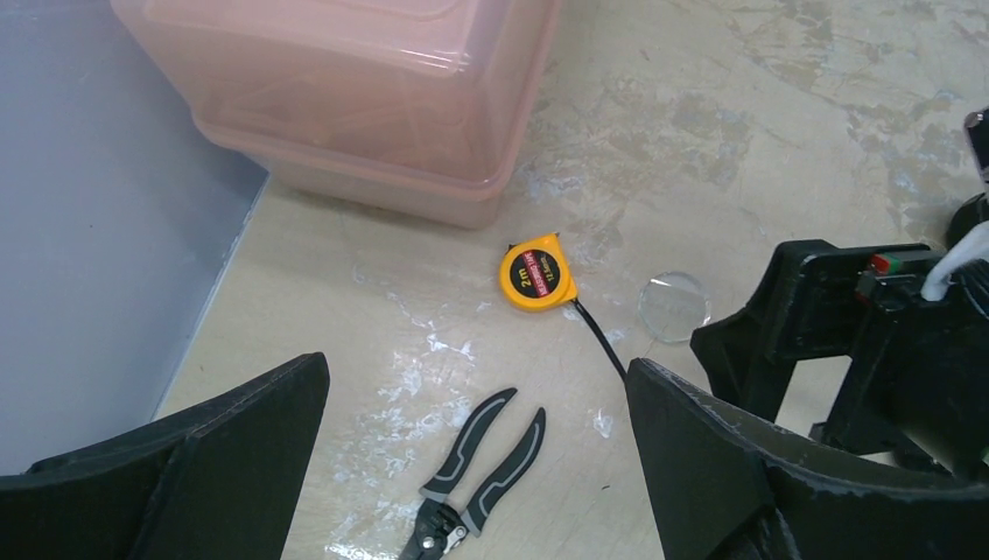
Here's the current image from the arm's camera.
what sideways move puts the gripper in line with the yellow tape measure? 3.6 cm right
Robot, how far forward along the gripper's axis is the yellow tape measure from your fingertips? 18.7 cm
